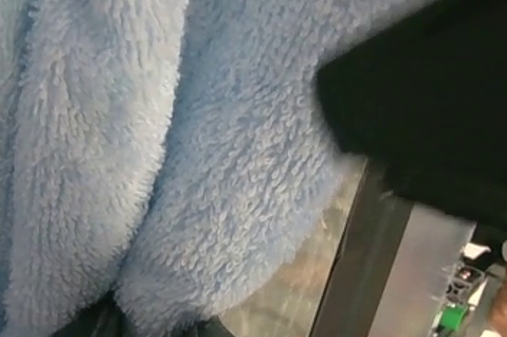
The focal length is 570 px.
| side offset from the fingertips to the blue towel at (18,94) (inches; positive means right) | -1.0 |
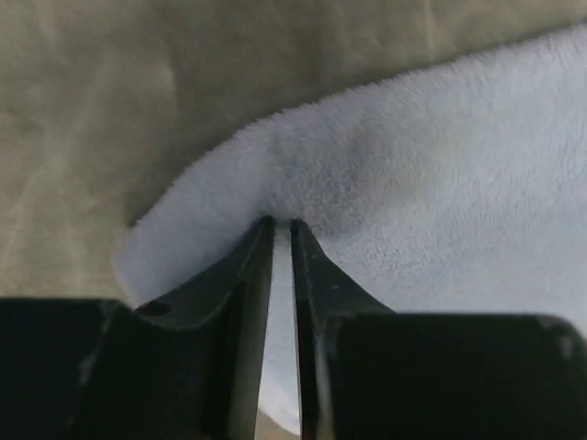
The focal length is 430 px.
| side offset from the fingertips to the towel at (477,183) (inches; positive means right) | 2.7 |
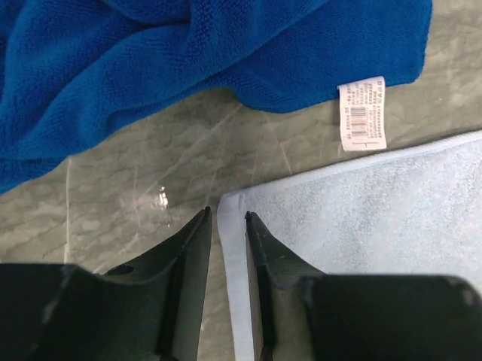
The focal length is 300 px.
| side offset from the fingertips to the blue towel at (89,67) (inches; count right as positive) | -2.1 |
